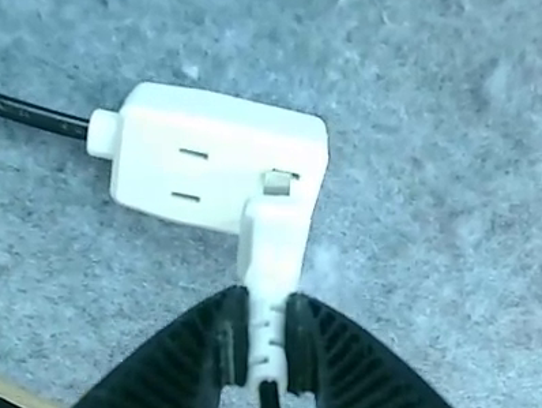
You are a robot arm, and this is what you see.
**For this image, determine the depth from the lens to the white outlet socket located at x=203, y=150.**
The white outlet socket located at x=203, y=150 sits 0.15 m from the camera.

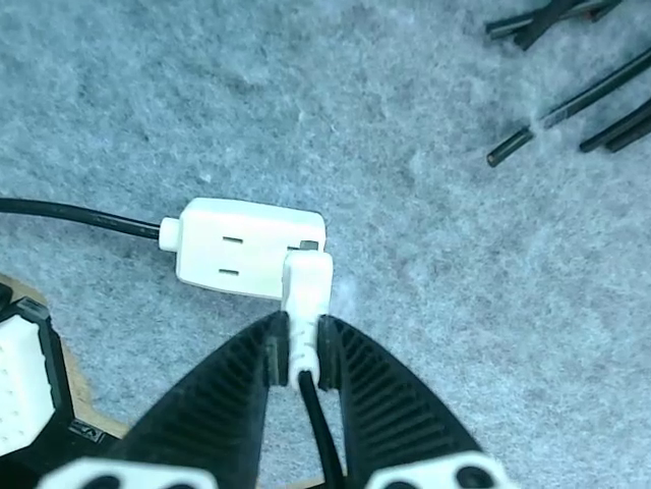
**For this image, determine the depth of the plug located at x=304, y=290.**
The plug located at x=304, y=290 sits 0.14 m from the camera.

